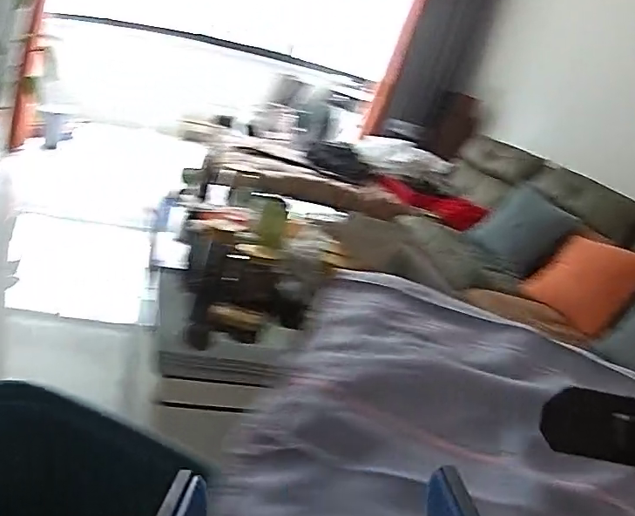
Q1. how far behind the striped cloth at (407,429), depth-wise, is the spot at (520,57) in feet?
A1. Roughly 9.7 feet.

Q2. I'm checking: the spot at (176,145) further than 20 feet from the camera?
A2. No.

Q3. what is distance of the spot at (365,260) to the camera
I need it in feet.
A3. Roughly 3.9 feet.

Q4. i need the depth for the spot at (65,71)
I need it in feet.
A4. Roughly 13.4 feet.

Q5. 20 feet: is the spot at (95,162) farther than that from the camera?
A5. No.

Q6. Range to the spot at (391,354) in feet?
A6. Roughly 1.1 feet.

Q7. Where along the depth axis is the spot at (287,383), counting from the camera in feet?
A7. Roughly 0.9 feet.

